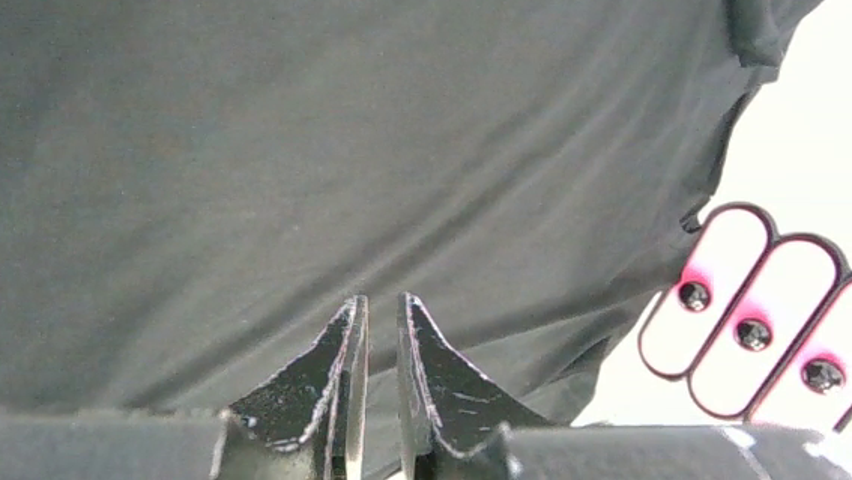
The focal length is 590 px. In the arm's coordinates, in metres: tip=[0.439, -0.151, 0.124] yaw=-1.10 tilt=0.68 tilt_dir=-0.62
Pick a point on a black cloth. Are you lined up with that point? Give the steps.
Black cloth: pixel (212, 103)
Going straight down, the gripper lands at: (212, 150)
Offset right in the picture: about 0.003 m
Offset up in the picture: about 0.019 m
Picture right, in the arm's axes = (cos(yaw), sin(yaw)) = (cos(-1.10), sin(-1.10)) = (0.454, -0.891)
Picture up, in the arm's axes = (-sin(yaw), cos(yaw)) = (0.891, 0.454)
Move = offset right * picture right + offset up * picture up = 0.003 * (0.454, -0.891) + 0.019 * (0.891, 0.454) = (0.018, 0.006) m
Target = tip + move = (0.439, -0.151) + (0.018, 0.006) = (0.457, -0.145) m
Length of the move = sqrt(0.018^2 + 0.006^2) = 0.019 m
Lined up (within 0.02 m)? 0.019 < 0.02, so yes
